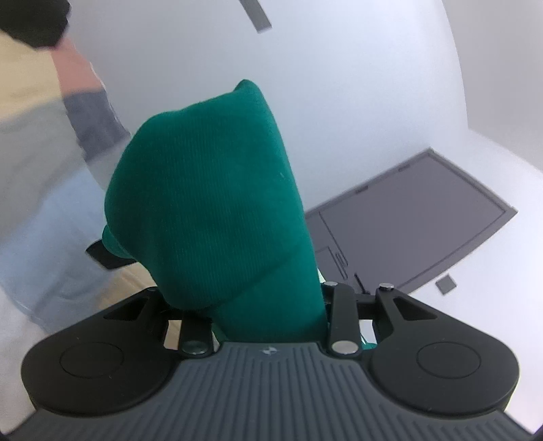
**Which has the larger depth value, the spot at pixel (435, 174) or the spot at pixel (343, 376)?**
spot at pixel (435, 174)

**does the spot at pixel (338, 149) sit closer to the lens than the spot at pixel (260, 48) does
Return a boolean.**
False

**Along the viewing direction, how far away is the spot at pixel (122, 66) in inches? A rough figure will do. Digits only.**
40

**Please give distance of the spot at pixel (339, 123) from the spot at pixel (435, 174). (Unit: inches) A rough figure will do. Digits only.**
30

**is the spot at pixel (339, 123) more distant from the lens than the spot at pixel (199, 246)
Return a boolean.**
True

